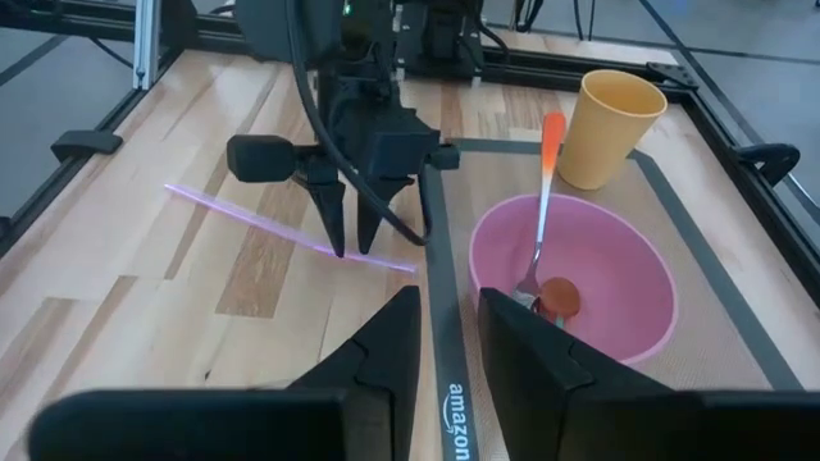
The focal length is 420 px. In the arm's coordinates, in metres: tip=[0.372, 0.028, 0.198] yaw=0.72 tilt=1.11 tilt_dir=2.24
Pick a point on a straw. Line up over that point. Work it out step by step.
Straw: at (244, 215)
Spot straight below the gripper: below the picture
Gap right in the picture ≈ -0.153 m
Gap up in the picture ≈ 0.220 m
Picture right, in the arm's axes = (cos(yaw), sin(yaw)) = (cos(0.72), sin(0.72)) = (0.752, 0.659)
Picture up, in the arm's axes = (-sin(yaw), cos(yaw)) = (-0.659, 0.752)
Move = gap right * picture right + gap up * picture up = -0.153 * (0.752, 0.659) + 0.220 * (-0.659, 0.752) = (-0.260, 0.065) m
Target = tip + move = (0.372, 0.028) + (-0.260, 0.065) = (0.112, 0.093) m
Length of the move = sqrt((-0.260)^2 + 0.065^2) = 0.268 m
Already lined up (within 0.02 m)? 0.268 >= 0.02, so no
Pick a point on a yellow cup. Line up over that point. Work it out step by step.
Yellow cup: at (622, 115)
Spot straight below the gripper: below the picture
Gap right in the picture ≈ 0.192 m
Gap up in the picture ≈ 0.276 m
Picture right, in the arm's axes = (cos(yaw), sin(yaw)) = (cos(0.72), sin(0.72)) = (0.752, 0.659)
Picture up, in the arm's axes = (-sin(yaw), cos(yaw)) = (-0.659, 0.752)
Move = gap right * picture right + gap up * picture up = 0.192 * (0.752, 0.659) + 0.276 * (-0.659, 0.752) = (-0.038, 0.334) m
Target = tip + move = (0.372, 0.028) + (-0.038, 0.334) = (0.334, 0.362) m
Length of the move = sqrt((-0.038)^2 + 0.334^2) = 0.336 m
Already lined up (within 0.02 m)? 0.336 >= 0.02, so no
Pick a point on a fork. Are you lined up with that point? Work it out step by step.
Fork: at (551, 136)
Spot straight below the gripper: below the picture
Gap right in the picture ≈ 0.114 m
Gap up in the picture ≈ 0.231 m
Picture right, in the arm's axes = (cos(yaw), sin(yaw)) = (cos(0.72), sin(0.72)) = (0.752, 0.659)
Picture up, in the arm's axes = (-sin(yaw), cos(yaw)) = (-0.659, 0.752)
Move = gap right * picture right + gap up * picture up = 0.114 * (0.752, 0.659) + 0.231 * (-0.659, 0.752) = (-0.067, 0.249) m
Target = tip + move = (0.372, 0.028) + (-0.067, 0.249) = (0.305, 0.277) m
Length of the move = sqrt((-0.067)^2 + 0.249^2) = 0.258 m
Lined up (within 0.02 m)? 0.258 >= 0.02, so no
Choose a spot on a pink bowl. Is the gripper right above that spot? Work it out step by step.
Pink bowl: at (596, 254)
Spot straight below the gripper: below the picture
Gap right in the picture ≈ 0.162 m
Gap up in the picture ≈ 0.165 m
Picture right, in the arm's axes = (cos(yaw), sin(yaw)) = (cos(0.72), sin(0.72)) = (0.752, 0.659)
Picture up, in the arm's axes = (-sin(yaw), cos(yaw)) = (-0.659, 0.752)
Move = gap right * picture right + gap up * picture up = 0.162 * (0.752, 0.659) + 0.165 * (-0.659, 0.752) = (0.013, 0.231) m
Target = tip + move = (0.372, 0.028) + (0.013, 0.231) = (0.385, 0.259) m
Length of the move = sqrt(0.013^2 + 0.231^2) = 0.231 m
Lined up (within 0.02 m)? 0.231 >= 0.02, so no
